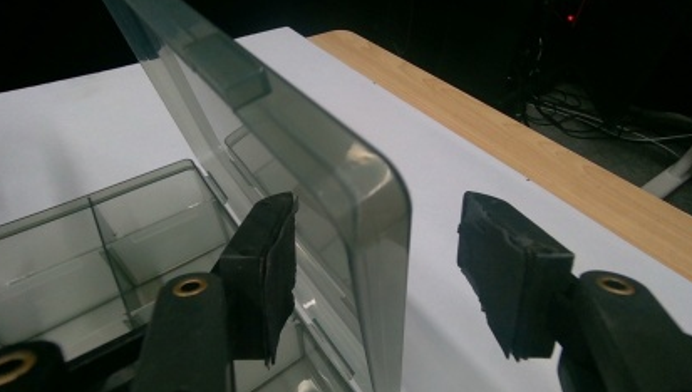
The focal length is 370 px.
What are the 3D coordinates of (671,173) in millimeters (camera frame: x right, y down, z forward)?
(1121, -78, 1246)

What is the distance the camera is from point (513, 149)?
36.3 cm

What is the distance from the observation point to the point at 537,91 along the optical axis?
1664 mm

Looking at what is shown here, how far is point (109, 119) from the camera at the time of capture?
352 millimetres

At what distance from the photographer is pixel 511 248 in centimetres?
7.5

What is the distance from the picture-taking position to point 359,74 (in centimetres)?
42.9

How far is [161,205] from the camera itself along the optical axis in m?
0.251

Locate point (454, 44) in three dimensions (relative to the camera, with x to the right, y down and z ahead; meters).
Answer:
(0.424, -0.590, 1.411)

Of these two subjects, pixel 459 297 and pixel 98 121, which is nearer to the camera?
pixel 459 297

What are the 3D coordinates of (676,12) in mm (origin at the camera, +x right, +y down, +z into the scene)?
(1098, -611, 1208)

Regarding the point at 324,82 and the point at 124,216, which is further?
the point at 324,82

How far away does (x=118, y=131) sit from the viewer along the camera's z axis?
339 millimetres

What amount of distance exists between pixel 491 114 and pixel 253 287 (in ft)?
1.315

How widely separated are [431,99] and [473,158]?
13.4 cm

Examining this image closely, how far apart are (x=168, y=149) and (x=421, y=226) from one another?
0.753 feet

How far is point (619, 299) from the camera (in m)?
0.061

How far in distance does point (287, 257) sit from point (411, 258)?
0.575ft

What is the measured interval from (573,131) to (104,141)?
1.671 meters

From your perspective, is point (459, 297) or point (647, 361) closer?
point (647, 361)

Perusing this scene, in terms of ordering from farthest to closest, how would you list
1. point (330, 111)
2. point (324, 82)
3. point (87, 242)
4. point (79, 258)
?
point (324, 82) > point (330, 111) > point (87, 242) > point (79, 258)

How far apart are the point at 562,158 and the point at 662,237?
0.346 feet

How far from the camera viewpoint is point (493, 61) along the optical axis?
1.380m

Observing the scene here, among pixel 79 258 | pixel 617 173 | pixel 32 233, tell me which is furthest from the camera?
pixel 617 173
